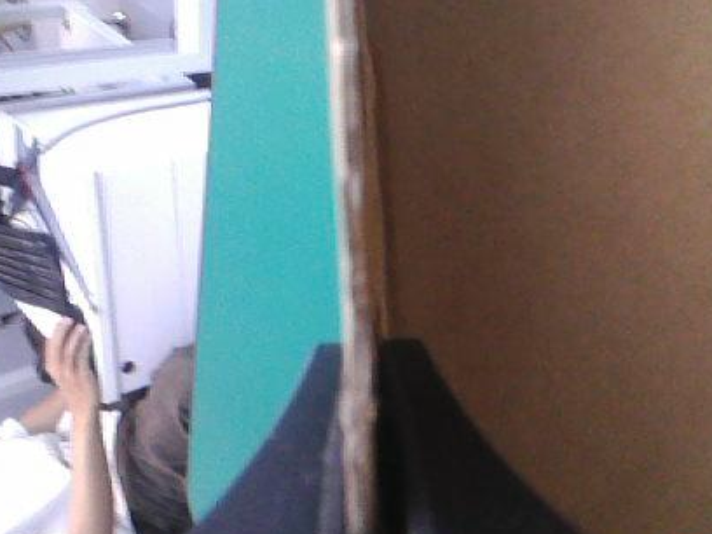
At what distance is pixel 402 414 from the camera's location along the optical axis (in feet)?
0.317

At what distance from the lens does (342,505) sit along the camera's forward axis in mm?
82

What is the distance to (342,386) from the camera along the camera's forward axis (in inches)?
4.05

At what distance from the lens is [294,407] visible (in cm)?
9.9

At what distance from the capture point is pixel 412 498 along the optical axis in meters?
0.082

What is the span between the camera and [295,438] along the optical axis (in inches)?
3.63

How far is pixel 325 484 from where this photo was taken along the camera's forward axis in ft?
0.274

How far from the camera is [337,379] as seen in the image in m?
0.105
